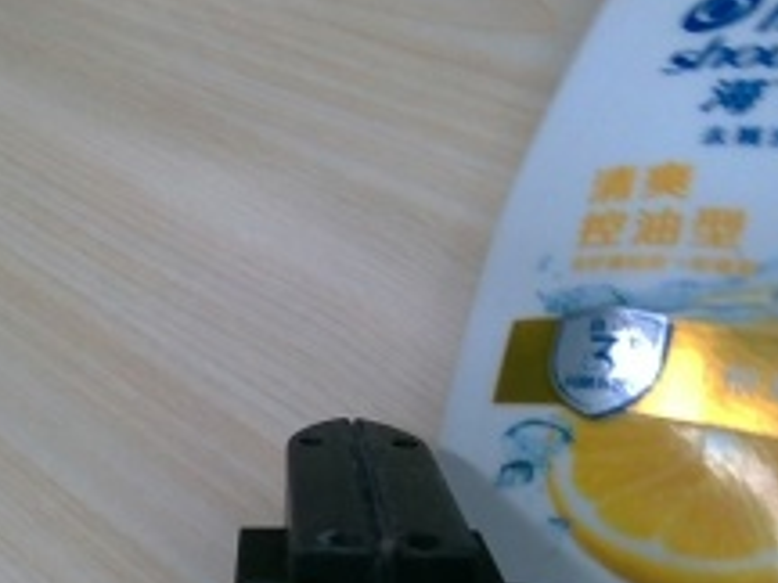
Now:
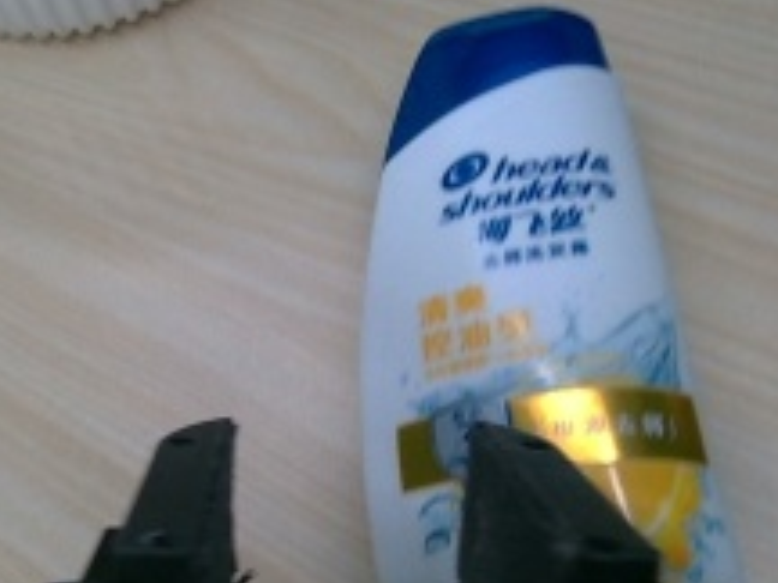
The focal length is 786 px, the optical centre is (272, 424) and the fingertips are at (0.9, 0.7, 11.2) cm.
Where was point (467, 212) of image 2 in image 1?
[706, 64]
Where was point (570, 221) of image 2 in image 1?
out of view
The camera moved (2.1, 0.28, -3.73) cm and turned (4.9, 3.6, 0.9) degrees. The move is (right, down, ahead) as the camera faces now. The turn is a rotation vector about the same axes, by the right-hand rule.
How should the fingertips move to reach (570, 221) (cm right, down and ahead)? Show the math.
In image 1: out of view, so can't triangulate
Estimated depth: about 14.4 cm
Right of the camera = (x - centre x) * depth / focal length = (570 - 272) * 14.4 / 786 = 5.5 cm
Down from the camera = (y - centre y) * depth / focal length = (221 - 424) * 14.4 / 786 = -3.7 cm
From the fingertips = (right, down, depth) - fingertips = (5.5, -3.7, 14.4) - (0.9, 0.7, 11.2) = (4.6, -4.4, 3.2) cm
Would closing now pinch that exact spot? no
